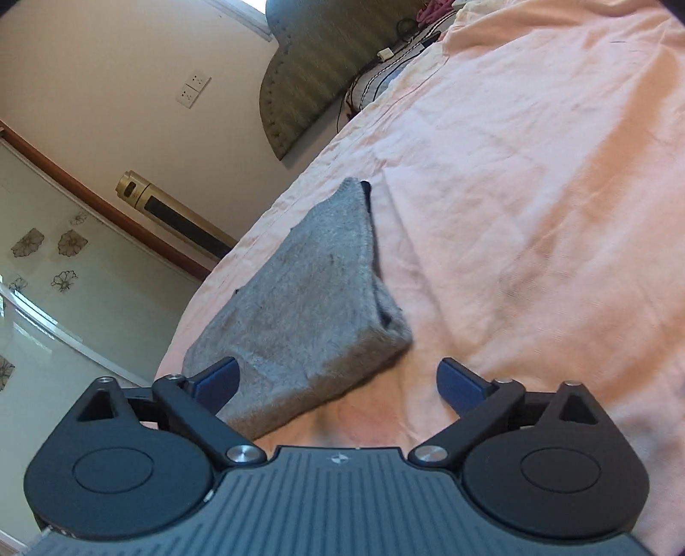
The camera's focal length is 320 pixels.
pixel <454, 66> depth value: 32.3 centimeters
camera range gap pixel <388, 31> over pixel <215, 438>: 90.6 centimeters
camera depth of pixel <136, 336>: 109.7 centimeters
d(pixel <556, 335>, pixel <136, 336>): 136.0 centimeters
